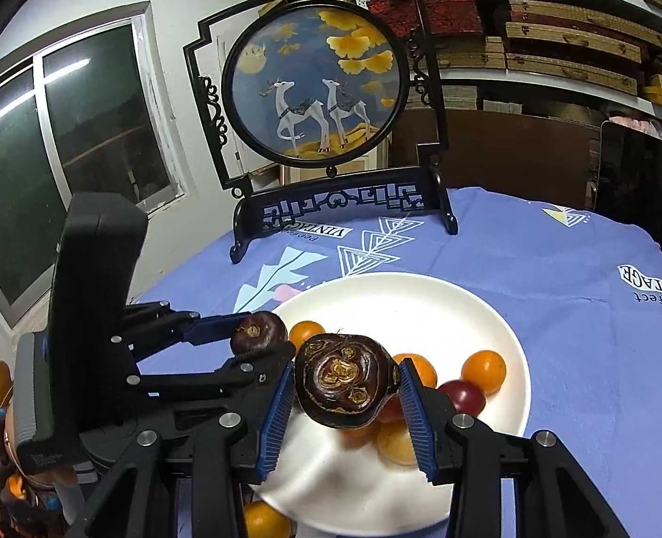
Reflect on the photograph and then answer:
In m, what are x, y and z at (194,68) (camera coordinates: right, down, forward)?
(-0.244, -0.358, 0.376)

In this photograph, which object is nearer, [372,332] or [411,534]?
[411,534]

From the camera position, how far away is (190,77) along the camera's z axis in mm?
385

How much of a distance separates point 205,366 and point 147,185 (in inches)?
50.66

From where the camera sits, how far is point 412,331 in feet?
0.890

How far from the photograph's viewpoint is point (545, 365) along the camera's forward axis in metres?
0.200

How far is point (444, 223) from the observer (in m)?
0.462

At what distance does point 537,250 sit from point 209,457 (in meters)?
0.442

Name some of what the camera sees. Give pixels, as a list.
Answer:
- knobbier water chestnut [346, 379]

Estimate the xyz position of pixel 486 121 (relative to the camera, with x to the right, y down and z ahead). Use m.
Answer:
(0.570, -0.573, 0.875)

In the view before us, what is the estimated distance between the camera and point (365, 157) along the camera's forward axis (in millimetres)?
1229

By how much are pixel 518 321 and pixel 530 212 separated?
297mm

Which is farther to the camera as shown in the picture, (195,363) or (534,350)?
(195,363)

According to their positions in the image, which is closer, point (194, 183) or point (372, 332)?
point (372, 332)

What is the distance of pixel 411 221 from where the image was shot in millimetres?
490

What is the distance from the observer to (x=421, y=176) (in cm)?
46.5

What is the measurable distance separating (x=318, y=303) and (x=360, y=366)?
0.207 metres

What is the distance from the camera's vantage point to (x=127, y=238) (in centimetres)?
7.1
